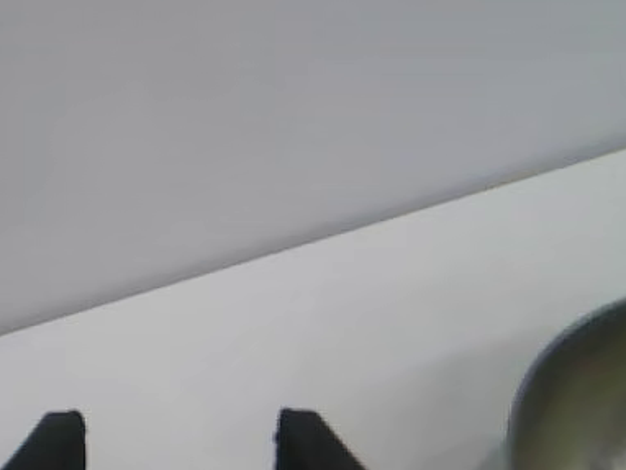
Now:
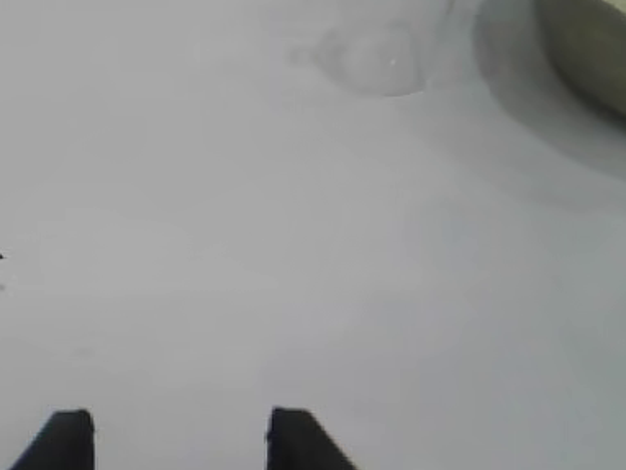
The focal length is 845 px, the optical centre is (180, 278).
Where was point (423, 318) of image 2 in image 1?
out of view
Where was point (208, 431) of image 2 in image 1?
out of view
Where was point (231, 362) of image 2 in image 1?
out of view
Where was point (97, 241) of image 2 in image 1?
out of view
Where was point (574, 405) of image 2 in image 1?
out of view
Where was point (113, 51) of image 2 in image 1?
out of view
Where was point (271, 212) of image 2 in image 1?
out of view
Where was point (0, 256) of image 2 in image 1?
out of view
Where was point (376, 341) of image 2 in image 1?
out of view
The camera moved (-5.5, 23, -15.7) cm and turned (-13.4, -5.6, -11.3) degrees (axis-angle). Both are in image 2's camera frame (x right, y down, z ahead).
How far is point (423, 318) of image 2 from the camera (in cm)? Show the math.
Same point in image 1: out of view, so can't triangulate
Estimated depth ≈ 40.7 cm
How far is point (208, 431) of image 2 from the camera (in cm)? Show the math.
Same point in image 1: out of view, so can't triangulate
Estimated depth ≈ 38.0 cm
